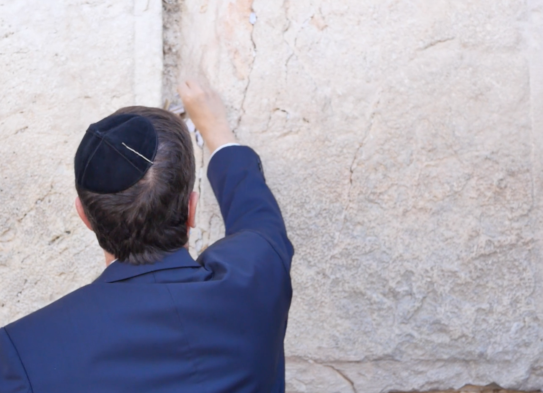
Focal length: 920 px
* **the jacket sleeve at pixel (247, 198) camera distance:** 1.5 m
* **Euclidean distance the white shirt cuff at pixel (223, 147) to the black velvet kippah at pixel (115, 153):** 0.4 m
